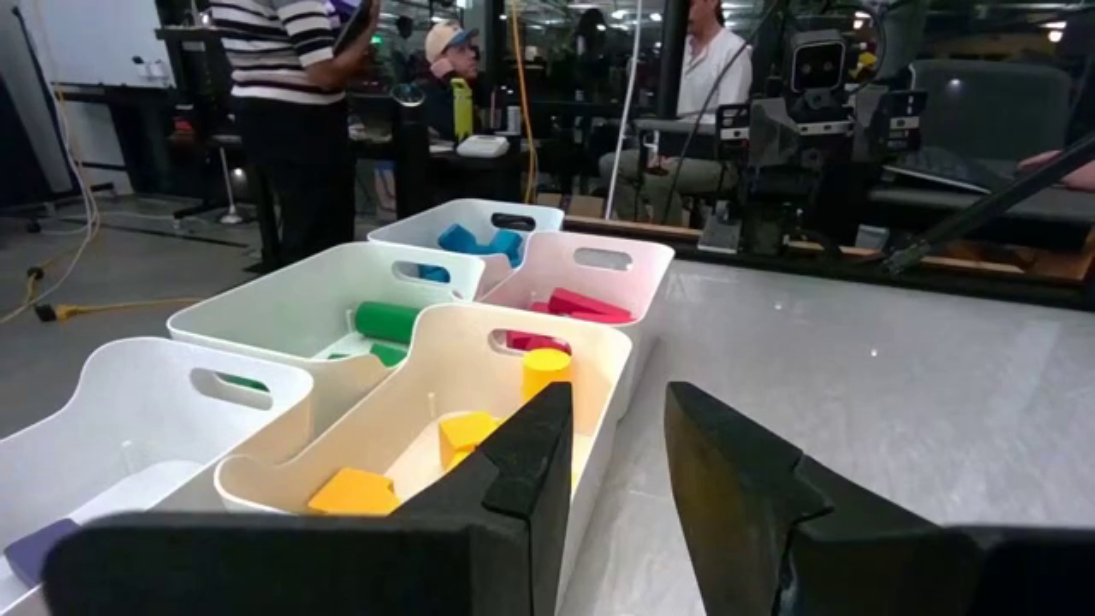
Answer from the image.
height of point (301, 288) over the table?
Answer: 75 mm
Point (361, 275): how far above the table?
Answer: 68 mm
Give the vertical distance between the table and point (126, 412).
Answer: 56 mm
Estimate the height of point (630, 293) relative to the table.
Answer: 40 mm
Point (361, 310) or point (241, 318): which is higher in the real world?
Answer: Point (241, 318)
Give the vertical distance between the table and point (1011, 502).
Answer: 0 mm
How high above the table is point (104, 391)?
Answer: 72 mm
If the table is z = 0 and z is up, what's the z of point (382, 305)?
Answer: 45 mm
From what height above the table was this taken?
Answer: 229 mm
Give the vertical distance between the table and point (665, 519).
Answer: 0 mm
